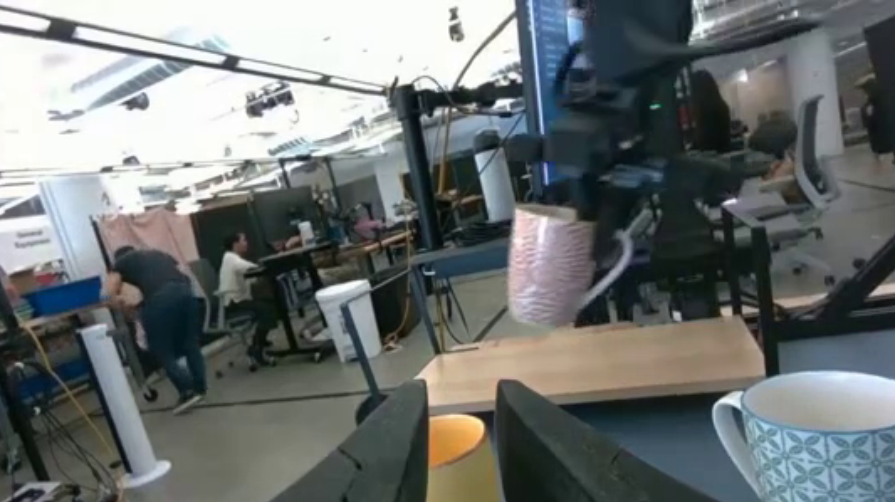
(1) how far do I still have to push forward to be even with the blue-flowered mug
Solution: Still 93 millimeters.
(2) On which side, left or right, of the fingers is the blue-flowered mug?
Solution: That's right.
(3) Using the camera on the wrist, should the hand be nudged up or down to point right at the blue-flowered mug?
Solution: Move the hand down.
